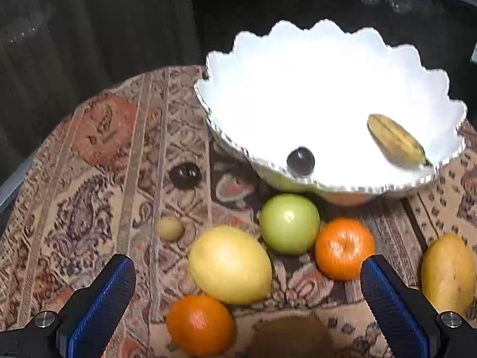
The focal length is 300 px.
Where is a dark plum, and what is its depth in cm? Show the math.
Location: (300, 160)
Edges: (291, 152), (312, 172)
Size in pixels = √((312 − 291)² + (172 − 152)²) = 29 px
Real size ≈ 2.7 cm
Depth = focal length × real size ÷ size in pixels = 300 × 2.7 ÷ 29 = 27.9 cm
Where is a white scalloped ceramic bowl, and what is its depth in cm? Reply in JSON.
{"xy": [329, 96], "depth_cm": 35.7}
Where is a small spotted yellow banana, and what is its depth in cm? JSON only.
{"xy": [395, 140], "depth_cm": 26.5}
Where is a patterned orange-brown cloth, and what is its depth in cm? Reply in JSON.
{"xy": [95, 204], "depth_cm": 28.4}
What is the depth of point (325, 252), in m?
0.213
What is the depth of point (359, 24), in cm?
43.1
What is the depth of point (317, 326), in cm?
16.6
